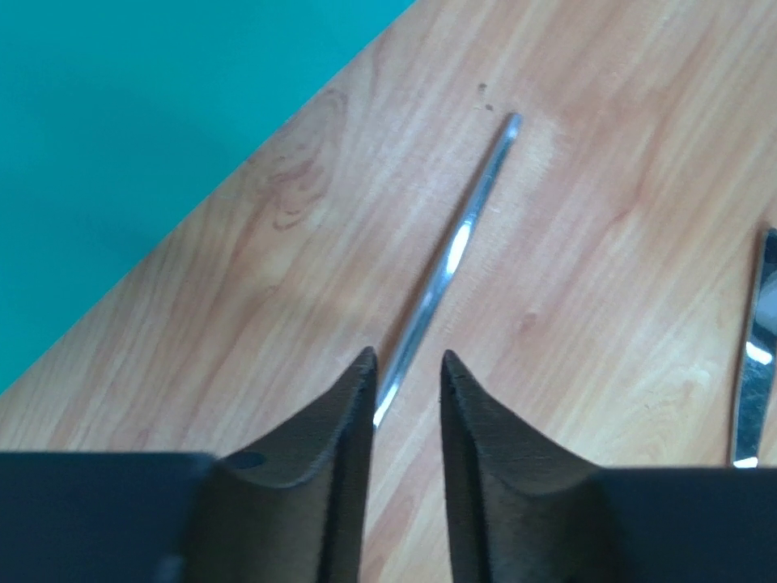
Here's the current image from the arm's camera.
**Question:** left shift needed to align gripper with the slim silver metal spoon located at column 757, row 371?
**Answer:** No

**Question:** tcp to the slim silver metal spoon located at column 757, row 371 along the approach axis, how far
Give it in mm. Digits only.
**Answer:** 47

